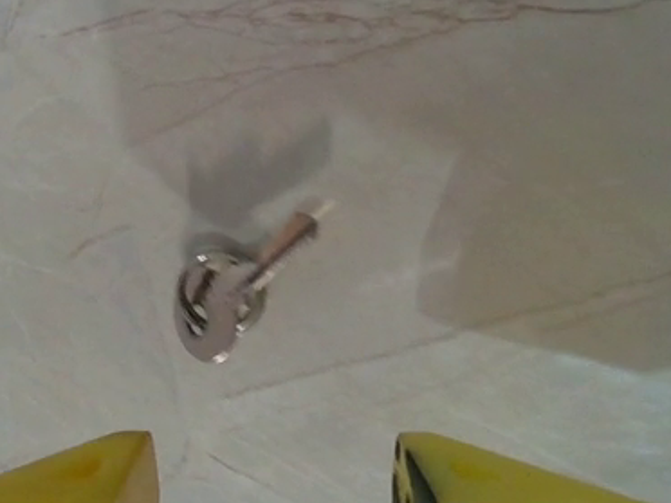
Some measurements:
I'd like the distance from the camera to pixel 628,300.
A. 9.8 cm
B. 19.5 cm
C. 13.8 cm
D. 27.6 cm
A. 9.8 cm
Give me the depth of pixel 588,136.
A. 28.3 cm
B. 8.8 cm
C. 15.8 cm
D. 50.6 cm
B. 8.8 cm
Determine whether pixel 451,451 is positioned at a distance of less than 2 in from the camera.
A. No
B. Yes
A. No
